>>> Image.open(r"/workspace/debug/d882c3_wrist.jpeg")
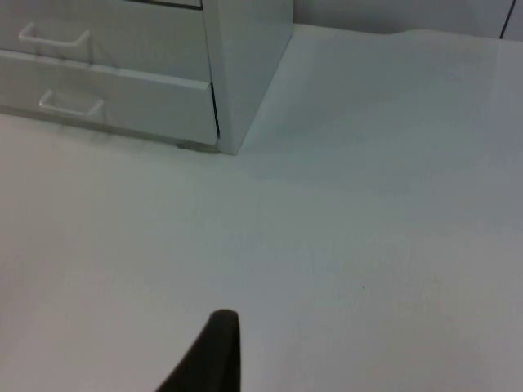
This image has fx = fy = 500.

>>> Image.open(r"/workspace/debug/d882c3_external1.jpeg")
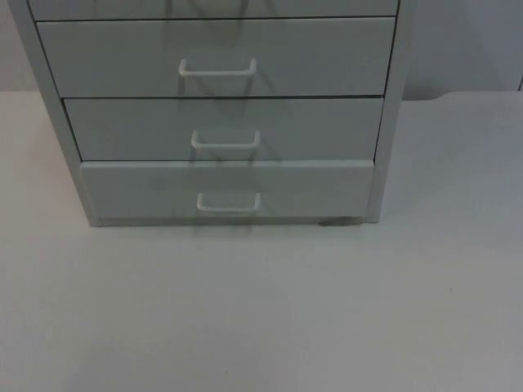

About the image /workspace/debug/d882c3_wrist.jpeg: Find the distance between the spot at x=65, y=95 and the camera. 0.553 metres.
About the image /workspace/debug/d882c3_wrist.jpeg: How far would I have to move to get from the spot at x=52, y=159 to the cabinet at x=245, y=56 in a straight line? 0.247 metres.
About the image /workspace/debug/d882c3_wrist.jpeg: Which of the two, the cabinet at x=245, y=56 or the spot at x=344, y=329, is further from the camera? The cabinet at x=245, y=56.
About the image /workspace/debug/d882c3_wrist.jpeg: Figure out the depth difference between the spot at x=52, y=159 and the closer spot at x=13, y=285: 0.105 metres.
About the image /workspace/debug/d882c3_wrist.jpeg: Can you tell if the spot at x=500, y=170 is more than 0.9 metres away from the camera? No.
